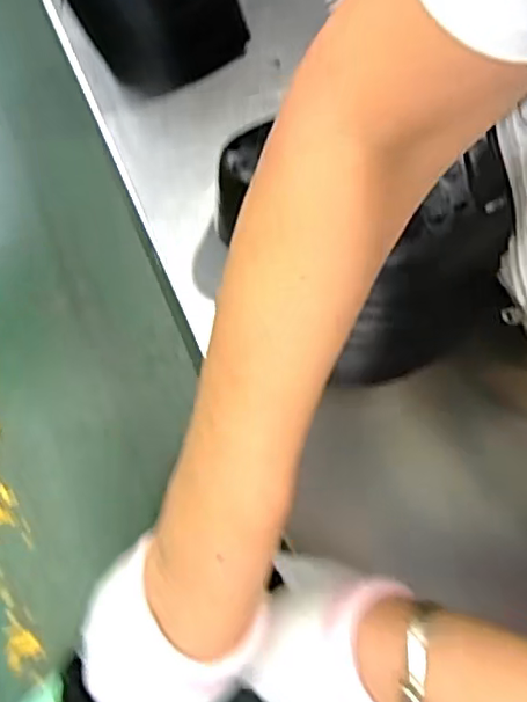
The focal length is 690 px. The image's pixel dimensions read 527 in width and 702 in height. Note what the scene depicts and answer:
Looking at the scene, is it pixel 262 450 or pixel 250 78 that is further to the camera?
pixel 250 78

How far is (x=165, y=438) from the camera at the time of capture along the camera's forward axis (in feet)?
1.649

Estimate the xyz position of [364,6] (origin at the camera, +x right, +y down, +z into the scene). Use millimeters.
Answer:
(33, -115, 217)

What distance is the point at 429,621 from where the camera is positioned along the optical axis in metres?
0.346

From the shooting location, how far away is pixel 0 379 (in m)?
0.503

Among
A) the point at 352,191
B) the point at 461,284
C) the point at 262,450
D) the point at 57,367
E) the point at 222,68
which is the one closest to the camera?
the point at 352,191

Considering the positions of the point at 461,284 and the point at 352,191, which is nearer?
the point at 352,191

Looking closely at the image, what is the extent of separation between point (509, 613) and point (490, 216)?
366 mm

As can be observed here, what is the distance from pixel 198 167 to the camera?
0.562 metres

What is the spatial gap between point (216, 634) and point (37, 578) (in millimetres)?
202

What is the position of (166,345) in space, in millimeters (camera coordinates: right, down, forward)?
(-77, -7, 530)

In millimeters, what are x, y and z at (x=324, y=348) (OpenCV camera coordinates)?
(23, -3, 273)

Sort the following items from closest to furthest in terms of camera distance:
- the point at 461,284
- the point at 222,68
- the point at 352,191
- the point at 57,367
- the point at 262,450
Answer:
the point at 352,191 → the point at 262,450 → the point at 461,284 → the point at 57,367 → the point at 222,68

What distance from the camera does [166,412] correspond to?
51.0 cm

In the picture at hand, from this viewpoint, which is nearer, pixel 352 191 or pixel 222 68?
pixel 352 191

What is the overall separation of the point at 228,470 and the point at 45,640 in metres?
0.253

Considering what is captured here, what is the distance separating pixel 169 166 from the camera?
557 mm

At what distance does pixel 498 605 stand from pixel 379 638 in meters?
0.308

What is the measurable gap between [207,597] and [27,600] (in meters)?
0.216

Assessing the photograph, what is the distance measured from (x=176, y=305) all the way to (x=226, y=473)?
0.268 meters

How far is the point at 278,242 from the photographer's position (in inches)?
10.00

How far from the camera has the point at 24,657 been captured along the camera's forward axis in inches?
17.96

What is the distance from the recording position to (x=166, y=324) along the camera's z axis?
1.758ft
